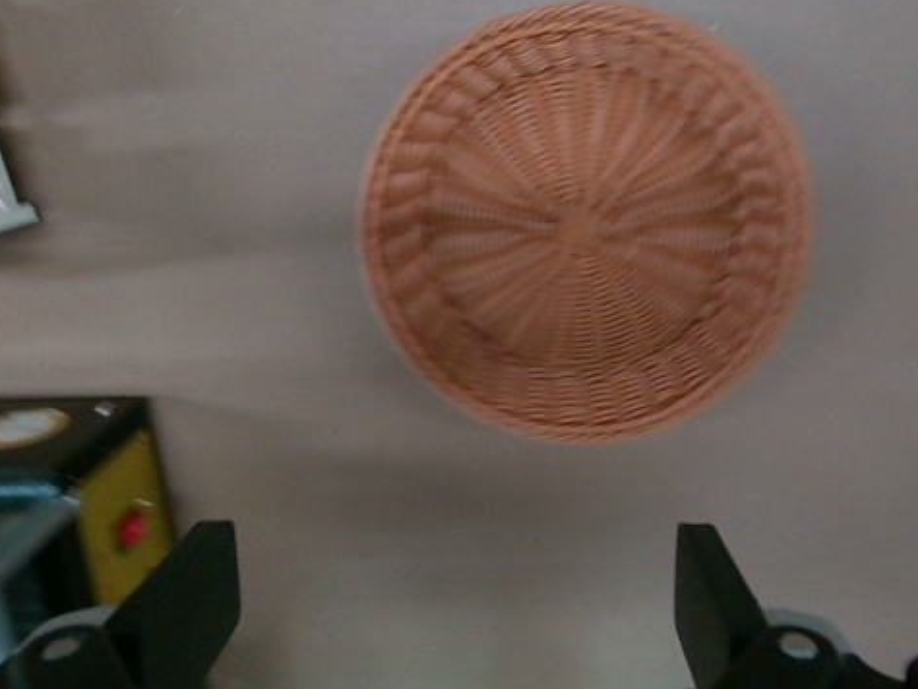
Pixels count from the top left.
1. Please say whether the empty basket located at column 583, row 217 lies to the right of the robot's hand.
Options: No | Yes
Yes
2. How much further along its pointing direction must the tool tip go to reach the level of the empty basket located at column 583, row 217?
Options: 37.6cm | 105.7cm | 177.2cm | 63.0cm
37.6cm
